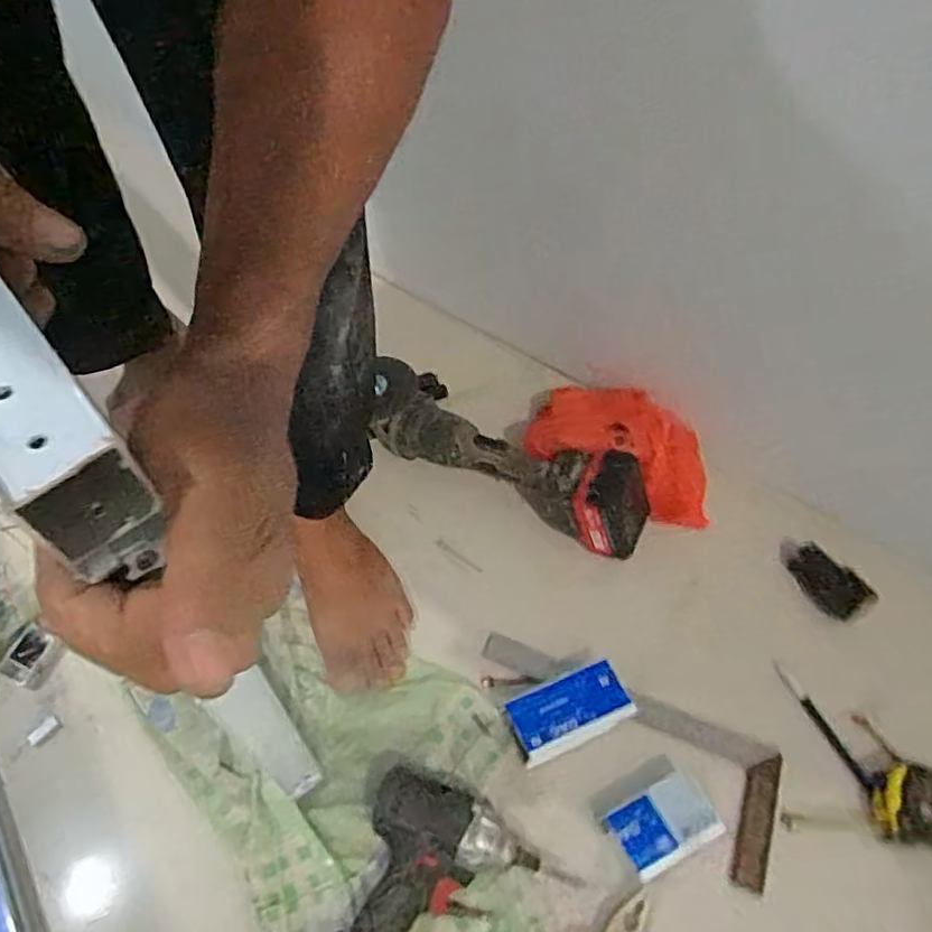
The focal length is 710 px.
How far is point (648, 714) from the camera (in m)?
0.682
